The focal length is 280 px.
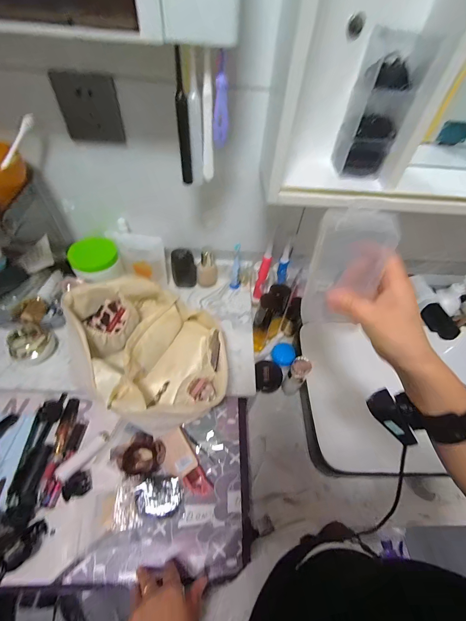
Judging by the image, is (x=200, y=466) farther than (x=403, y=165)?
Yes

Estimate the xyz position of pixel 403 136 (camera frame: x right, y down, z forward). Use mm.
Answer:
(229, -234, 376)

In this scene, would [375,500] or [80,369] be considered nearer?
[80,369]

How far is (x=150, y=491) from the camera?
43.6 centimetres

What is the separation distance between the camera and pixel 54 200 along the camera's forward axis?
0.529 m

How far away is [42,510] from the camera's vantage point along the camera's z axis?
0.411 metres

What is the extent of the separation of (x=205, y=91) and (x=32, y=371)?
1.720ft

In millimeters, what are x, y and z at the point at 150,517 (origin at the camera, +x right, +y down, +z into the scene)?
(-124, 312, 421)

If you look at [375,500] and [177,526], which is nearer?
[177,526]

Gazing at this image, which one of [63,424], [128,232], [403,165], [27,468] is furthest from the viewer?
[128,232]

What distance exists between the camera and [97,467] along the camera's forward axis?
0.449 metres

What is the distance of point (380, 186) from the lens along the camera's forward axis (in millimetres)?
425

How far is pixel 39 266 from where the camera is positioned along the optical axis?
0.575m

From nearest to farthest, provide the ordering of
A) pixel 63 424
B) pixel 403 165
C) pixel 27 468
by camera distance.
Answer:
1. pixel 403 165
2. pixel 27 468
3. pixel 63 424

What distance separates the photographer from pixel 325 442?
1.727 ft

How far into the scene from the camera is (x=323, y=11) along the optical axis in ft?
1.097

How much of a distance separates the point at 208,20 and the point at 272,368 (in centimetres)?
56.0

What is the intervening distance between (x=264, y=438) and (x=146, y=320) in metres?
0.320

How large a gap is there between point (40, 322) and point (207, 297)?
33.9 cm

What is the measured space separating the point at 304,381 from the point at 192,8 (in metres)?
0.568

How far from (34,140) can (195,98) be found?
0.286 meters

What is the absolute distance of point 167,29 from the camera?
275 mm

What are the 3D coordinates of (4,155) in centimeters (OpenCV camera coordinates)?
(-34.5, -23.5, 42.2)
